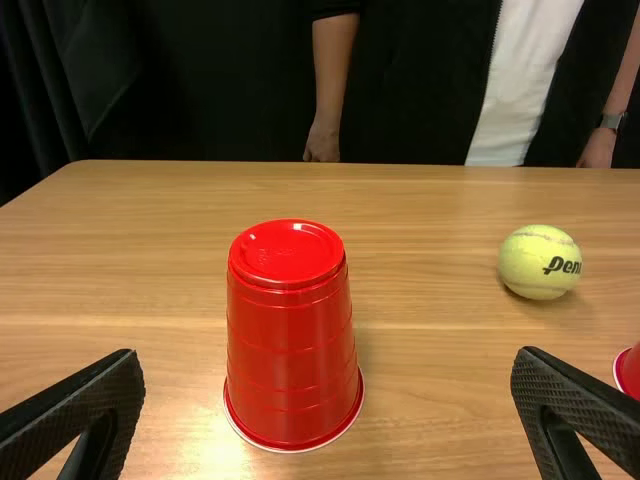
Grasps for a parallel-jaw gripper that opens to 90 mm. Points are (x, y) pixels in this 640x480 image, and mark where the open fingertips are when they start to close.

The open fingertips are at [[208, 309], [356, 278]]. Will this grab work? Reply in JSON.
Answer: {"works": true}

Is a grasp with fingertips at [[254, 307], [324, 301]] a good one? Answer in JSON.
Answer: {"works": false, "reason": "too_narrow"}

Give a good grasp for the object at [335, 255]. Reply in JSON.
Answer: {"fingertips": [[208, 308], [369, 299]]}

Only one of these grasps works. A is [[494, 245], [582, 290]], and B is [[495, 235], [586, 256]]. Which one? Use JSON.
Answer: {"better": "A", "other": "slips"}

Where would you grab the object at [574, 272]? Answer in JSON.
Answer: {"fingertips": [[492, 257], [584, 272]]}

